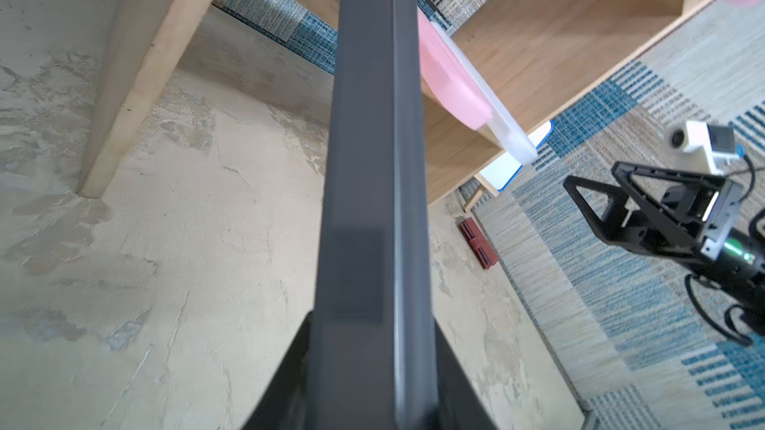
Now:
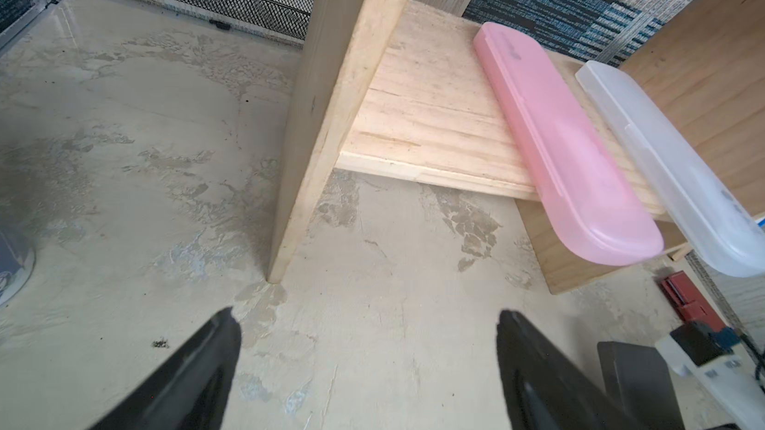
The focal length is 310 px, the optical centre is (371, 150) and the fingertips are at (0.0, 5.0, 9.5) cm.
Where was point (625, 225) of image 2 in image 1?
[476, 92]
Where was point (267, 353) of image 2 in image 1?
[76, 280]
